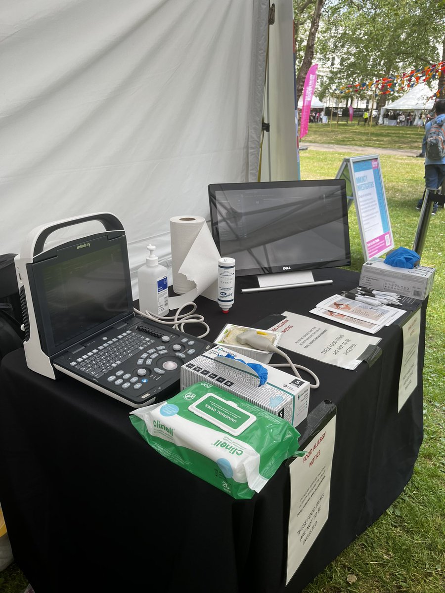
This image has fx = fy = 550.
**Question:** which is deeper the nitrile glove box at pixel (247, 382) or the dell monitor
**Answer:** The dell monitor

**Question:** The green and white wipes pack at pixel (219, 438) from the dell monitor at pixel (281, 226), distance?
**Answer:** 35.3 inches

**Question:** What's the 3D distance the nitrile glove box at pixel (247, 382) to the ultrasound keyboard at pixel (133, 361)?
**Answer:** 10.0 inches

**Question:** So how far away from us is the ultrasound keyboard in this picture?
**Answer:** 43.5 inches

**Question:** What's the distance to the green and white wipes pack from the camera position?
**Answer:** 34.2 inches

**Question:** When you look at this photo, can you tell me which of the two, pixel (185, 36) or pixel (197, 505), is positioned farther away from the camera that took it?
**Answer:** Pixel (185, 36)

